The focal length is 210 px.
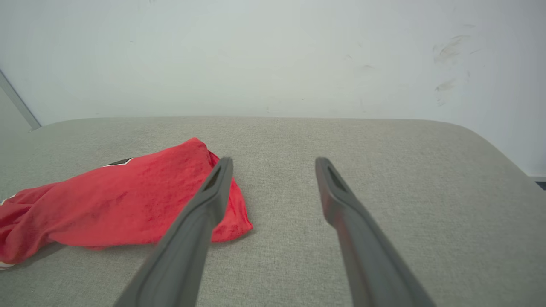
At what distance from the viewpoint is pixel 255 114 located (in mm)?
654

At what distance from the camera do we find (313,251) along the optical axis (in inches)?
8.37

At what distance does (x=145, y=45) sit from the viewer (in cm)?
57.7

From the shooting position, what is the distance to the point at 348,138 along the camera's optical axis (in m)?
0.374

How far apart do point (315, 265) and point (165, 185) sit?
0.580 feet

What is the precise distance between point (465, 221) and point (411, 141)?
164mm

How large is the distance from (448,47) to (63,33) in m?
1.057

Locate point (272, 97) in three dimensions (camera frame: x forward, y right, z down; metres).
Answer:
(0.614, 0.004, -0.158)

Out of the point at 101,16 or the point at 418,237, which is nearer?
the point at 418,237

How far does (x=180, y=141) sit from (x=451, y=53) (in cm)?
65.1

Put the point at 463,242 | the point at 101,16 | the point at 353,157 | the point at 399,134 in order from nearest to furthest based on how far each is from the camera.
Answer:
1. the point at 463,242
2. the point at 353,157
3. the point at 399,134
4. the point at 101,16

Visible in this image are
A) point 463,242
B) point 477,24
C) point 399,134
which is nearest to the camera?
point 463,242

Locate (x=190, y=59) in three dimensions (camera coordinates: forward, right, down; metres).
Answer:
(0.583, -0.229, -0.258)

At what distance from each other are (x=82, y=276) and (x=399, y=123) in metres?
0.547

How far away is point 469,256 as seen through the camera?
0.200 metres

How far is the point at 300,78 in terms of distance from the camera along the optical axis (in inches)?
22.54

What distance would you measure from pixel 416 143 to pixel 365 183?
15.5 centimetres

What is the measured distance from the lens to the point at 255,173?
30.5 cm

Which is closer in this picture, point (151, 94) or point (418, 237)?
point (418, 237)

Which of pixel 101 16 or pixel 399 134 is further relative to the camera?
pixel 101 16

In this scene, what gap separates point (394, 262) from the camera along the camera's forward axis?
0.057 metres

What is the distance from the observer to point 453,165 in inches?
12.12

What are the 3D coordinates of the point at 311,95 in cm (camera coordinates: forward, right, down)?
(59.5, 11.4, -15.9)
